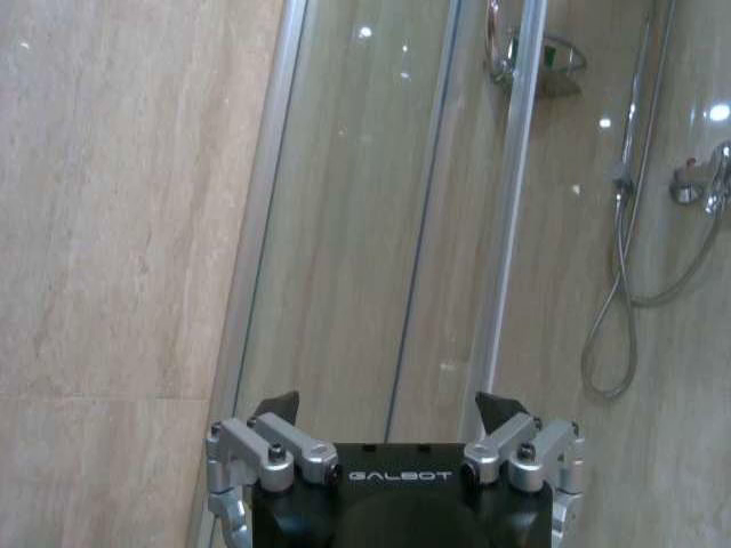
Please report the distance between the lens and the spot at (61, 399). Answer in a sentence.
In camera coordinates, the spot at (61, 399) has a depth of 539 millimeters.
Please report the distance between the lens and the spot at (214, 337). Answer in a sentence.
In camera coordinates, the spot at (214, 337) has a depth of 674 millimeters.
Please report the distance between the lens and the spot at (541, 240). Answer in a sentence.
In camera coordinates, the spot at (541, 240) has a depth of 1154 millimeters.
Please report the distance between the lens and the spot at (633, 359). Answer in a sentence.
In camera coordinates, the spot at (633, 359) has a depth of 943 millimeters.
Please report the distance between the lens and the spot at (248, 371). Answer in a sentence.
In camera coordinates, the spot at (248, 371) has a depth of 660 millimeters.
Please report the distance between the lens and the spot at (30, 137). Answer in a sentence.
In camera coordinates, the spot at (30, 137) has a depth of 489 millimeters.
